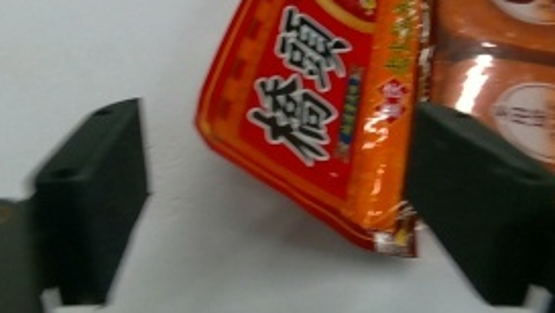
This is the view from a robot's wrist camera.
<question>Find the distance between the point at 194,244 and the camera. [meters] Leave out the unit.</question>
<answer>0.157</answer>
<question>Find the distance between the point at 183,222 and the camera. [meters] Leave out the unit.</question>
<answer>0.161</answer>
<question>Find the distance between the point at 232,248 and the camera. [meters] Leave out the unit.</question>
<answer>0.157</answer>
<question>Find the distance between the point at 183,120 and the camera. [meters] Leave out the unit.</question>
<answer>0.186</answer>
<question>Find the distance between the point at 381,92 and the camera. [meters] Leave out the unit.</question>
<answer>0.181</answer>
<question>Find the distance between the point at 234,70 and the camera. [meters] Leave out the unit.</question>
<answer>0.149</answer>
